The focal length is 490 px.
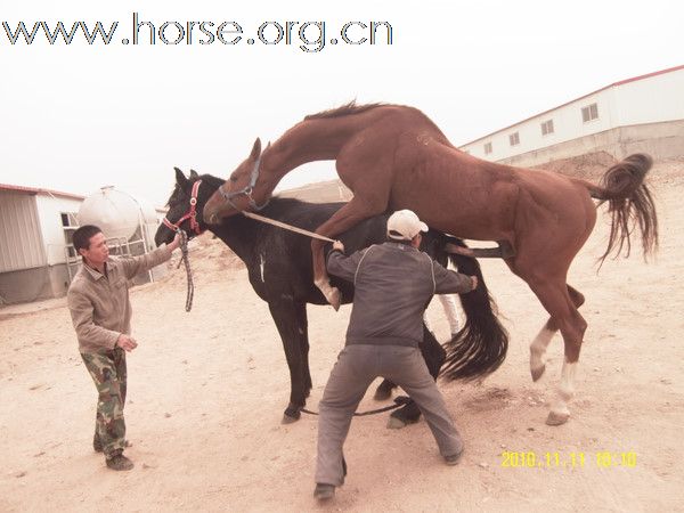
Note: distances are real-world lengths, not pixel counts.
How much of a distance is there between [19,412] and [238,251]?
3643 mm

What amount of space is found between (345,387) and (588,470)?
1541mm

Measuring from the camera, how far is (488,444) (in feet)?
11.3

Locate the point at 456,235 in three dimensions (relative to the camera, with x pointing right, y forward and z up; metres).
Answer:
(0.84, 3.59, 0.15)

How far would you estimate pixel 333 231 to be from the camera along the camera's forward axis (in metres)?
3.54

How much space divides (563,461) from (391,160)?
7.35 ft

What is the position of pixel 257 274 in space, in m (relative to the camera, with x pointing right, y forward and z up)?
(-0.76, 4.39, -0.16)

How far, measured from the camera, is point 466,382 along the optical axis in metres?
4.21

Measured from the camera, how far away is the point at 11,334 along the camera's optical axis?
11.4 m

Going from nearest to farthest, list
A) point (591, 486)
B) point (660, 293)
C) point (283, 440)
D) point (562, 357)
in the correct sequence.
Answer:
point (591, 486), point (283, 440), point (562, 357), point (660, 293)

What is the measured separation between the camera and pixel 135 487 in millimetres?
3625

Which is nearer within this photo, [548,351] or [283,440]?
[283,440]

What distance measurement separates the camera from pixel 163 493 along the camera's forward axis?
137 inches

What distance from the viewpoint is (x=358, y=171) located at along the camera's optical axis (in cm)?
343

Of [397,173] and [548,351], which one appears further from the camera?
[548,351]

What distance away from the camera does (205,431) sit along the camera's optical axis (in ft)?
14.8

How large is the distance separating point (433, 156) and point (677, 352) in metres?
3.12

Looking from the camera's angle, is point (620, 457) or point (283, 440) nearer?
point (620, 457)

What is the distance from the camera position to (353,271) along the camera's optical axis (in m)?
3.20

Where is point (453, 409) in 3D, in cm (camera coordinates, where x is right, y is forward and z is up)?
(94, 416, -130)

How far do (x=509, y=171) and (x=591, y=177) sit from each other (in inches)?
780

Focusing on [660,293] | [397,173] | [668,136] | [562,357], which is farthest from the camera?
[668,136]

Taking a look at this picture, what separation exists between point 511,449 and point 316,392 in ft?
7.44
